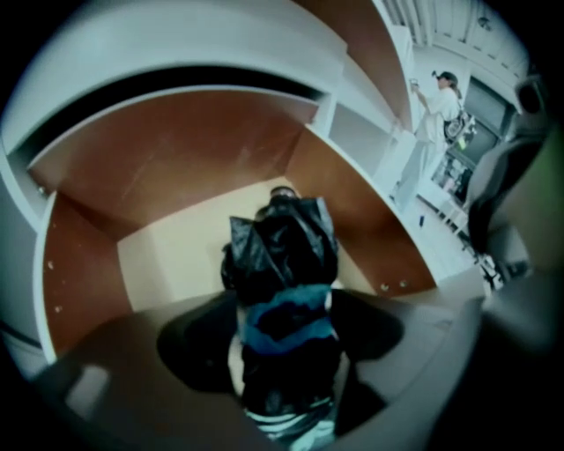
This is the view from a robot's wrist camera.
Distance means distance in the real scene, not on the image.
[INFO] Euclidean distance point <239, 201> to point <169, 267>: 118 millimetres.
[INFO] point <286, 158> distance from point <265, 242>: 147 millimetres.
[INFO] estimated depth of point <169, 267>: 113 millimetres.
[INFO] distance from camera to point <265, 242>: 107 millimetres.
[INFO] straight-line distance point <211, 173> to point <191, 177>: 23 millimetres.
